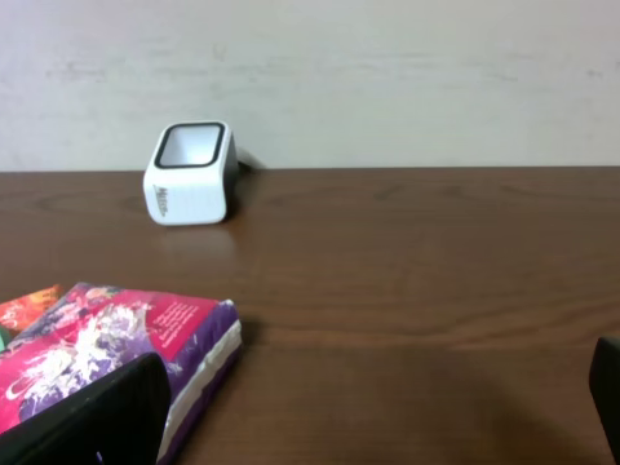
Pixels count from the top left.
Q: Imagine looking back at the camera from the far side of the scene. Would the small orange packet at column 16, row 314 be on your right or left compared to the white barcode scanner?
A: right
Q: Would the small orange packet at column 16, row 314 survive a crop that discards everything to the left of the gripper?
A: no
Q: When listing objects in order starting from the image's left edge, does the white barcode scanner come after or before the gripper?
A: before
